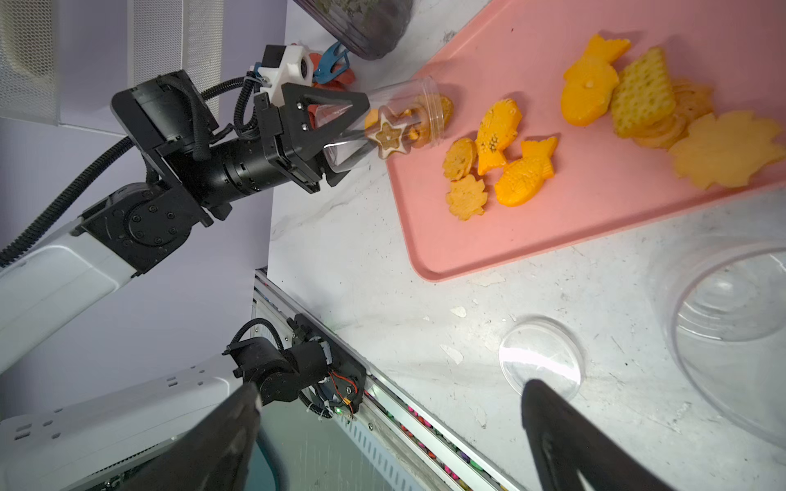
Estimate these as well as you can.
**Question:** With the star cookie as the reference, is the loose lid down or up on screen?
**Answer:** down

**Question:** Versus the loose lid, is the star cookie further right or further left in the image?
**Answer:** left

